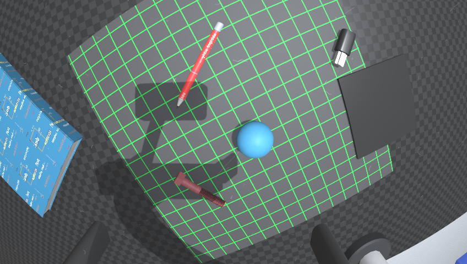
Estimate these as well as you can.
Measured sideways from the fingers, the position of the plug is 5.4 in to the right.
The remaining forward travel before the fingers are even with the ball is 5.5 in.
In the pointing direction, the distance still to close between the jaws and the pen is 6.6 in.
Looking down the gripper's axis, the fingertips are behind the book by 6.0 in.
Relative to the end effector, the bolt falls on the left.
